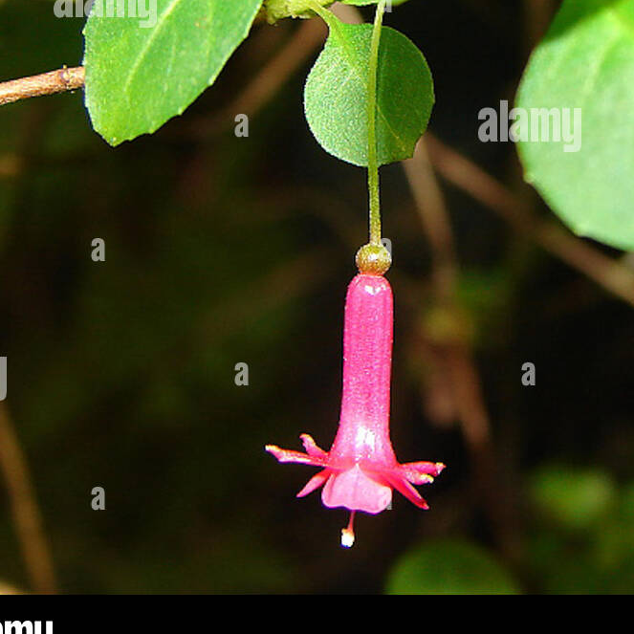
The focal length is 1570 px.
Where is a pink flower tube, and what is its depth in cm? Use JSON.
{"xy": [363, 417], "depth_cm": 15.1}
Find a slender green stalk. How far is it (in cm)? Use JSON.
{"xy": [371, 127], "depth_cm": 13.3}
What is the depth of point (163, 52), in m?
0.130
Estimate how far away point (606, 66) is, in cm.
12.2
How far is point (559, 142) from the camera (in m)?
0.119
